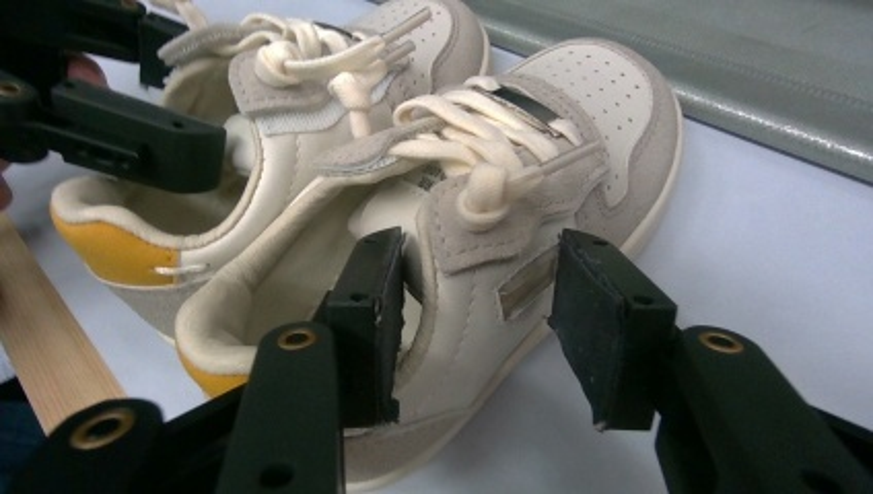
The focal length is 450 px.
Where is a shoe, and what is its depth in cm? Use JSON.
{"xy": [526, 155], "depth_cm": 9.8}
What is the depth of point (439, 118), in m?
0.103
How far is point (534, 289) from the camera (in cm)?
9.8
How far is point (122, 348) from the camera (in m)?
0.166
